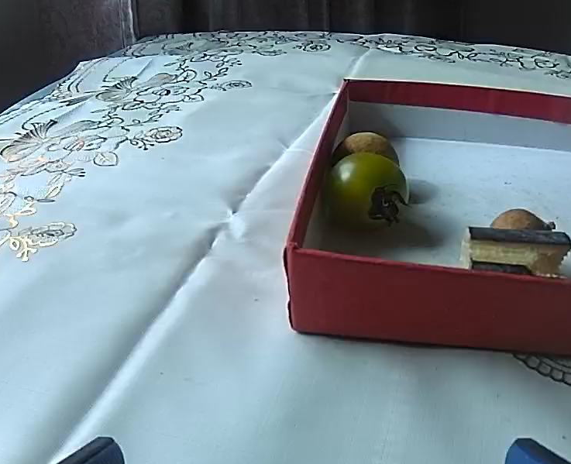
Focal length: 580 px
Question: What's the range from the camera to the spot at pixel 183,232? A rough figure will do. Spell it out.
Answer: two hundred fifty-seven millimetres

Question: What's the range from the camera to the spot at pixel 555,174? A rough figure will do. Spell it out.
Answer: two hundred ninety millimetres

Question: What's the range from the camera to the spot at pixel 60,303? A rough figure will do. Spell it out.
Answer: two hundred seventeen millimetres

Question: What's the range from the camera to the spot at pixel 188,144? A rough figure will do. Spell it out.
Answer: three hundred forty-six millimetres

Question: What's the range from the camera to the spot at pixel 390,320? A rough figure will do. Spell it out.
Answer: one hundred eighty-one millimetres

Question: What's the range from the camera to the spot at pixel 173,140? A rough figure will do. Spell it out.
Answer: three hundred fifty-five millimetres

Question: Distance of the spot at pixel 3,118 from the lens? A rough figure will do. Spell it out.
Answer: four hundred forty-six millimetres

